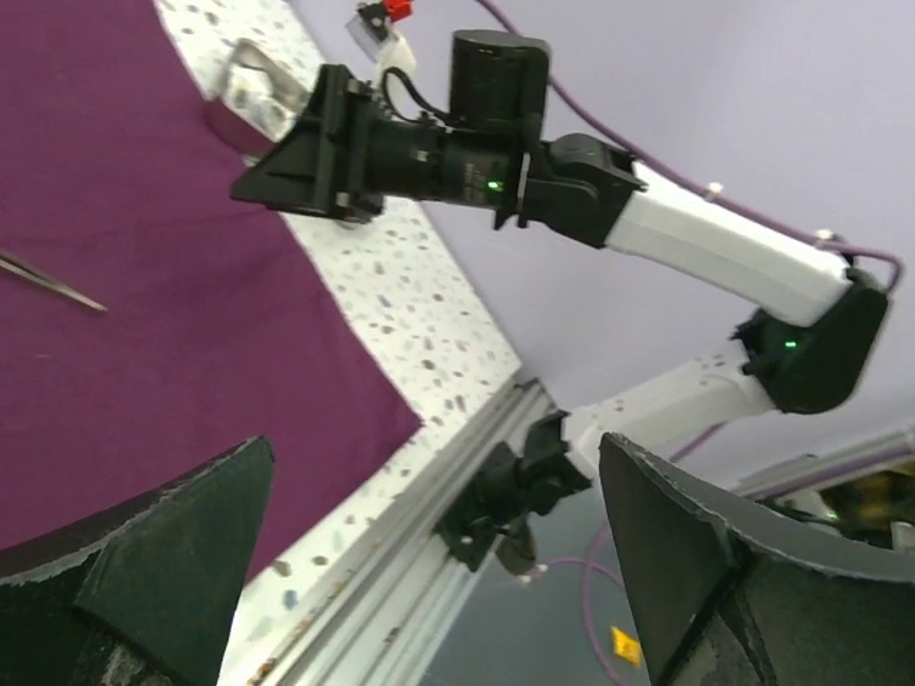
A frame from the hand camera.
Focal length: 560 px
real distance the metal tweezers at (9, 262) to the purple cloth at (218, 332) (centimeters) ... 15
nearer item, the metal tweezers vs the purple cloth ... metal tweezers
